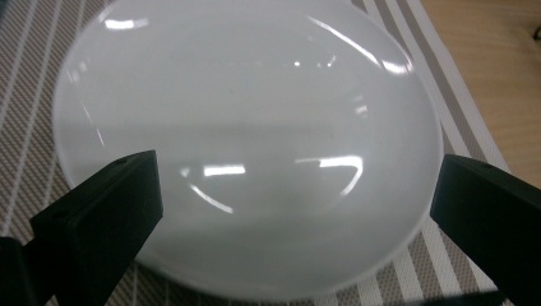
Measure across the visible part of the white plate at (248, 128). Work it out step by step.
Actual span: about 18.9 cm
Opposite edges: (56, 151), (442, 151)
Span in the image = 442 - 56 = 386 px
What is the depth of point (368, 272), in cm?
11.8
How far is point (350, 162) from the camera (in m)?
0.158
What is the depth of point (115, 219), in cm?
6.4
